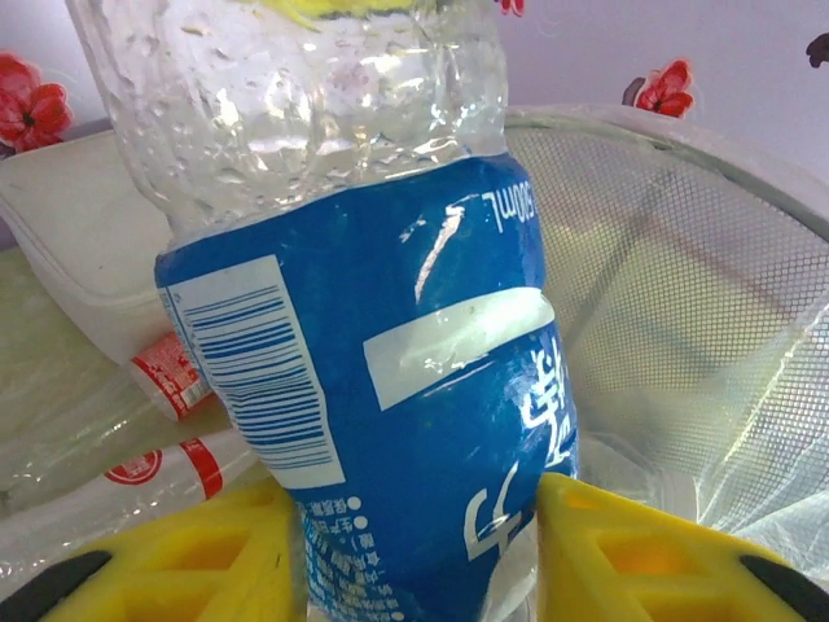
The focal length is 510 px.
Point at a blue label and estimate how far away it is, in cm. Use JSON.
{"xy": [369, 329], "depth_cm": 6.7}
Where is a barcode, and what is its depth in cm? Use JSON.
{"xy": [235, 311], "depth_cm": 6.5}
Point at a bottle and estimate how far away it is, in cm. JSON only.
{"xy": [49, 459], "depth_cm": 35.1}
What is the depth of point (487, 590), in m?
0.078
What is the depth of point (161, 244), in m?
0.430
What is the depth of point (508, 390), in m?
0.076
